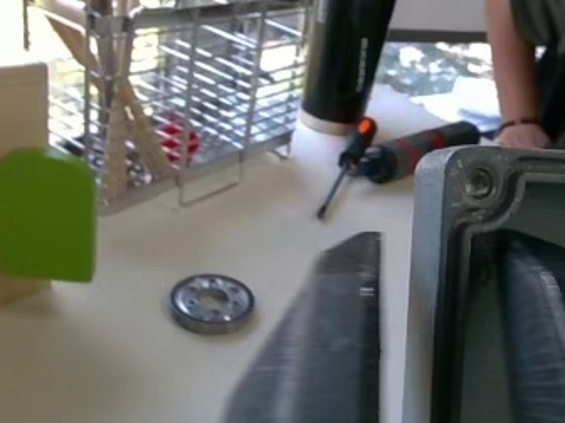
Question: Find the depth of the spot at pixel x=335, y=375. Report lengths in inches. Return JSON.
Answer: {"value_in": 2.5}

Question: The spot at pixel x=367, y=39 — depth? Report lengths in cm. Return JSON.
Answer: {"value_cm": 56.9}

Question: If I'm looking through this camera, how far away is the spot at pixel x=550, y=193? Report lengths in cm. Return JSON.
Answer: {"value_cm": 10.2}

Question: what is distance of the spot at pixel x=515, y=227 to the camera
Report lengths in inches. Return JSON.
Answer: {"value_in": 4.1}

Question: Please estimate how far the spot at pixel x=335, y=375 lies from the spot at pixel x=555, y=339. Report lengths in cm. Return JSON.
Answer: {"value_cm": 2.4}

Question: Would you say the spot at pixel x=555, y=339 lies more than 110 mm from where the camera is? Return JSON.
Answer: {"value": false}

